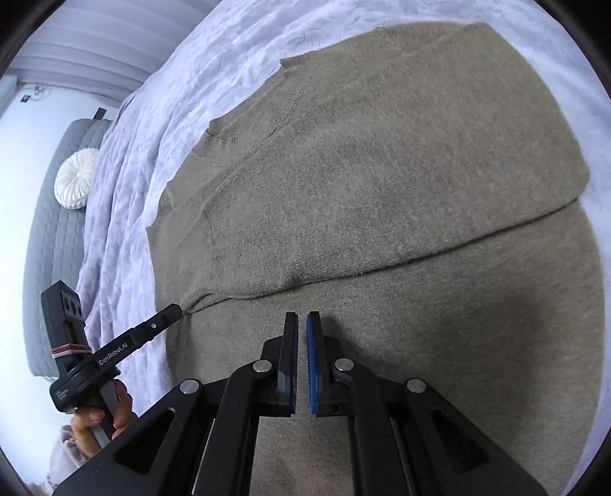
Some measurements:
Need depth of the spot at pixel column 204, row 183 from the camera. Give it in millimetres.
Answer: 247
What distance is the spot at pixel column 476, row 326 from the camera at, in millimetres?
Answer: 84
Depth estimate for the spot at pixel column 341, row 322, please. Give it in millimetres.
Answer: 127
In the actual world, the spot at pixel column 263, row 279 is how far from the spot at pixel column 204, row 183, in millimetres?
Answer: 157
